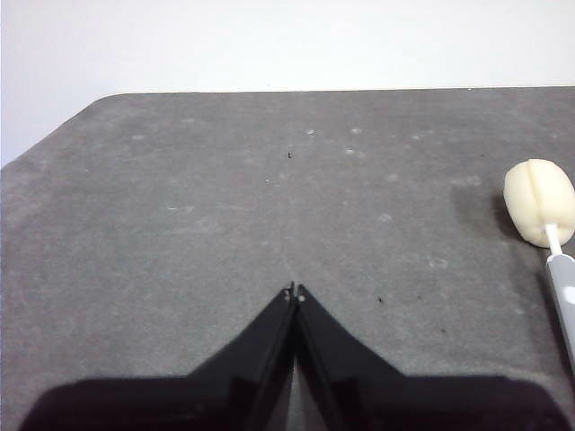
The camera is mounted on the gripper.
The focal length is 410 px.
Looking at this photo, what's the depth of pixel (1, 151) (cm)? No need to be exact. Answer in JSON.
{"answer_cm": 79}
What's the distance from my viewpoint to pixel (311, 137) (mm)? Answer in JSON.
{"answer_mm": 552}
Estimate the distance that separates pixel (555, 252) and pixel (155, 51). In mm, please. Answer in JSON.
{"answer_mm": 659}
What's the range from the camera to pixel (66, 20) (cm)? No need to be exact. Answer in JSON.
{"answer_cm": 67}
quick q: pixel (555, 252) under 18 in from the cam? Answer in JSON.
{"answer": true}
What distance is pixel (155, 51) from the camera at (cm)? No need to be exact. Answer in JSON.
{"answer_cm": 70}
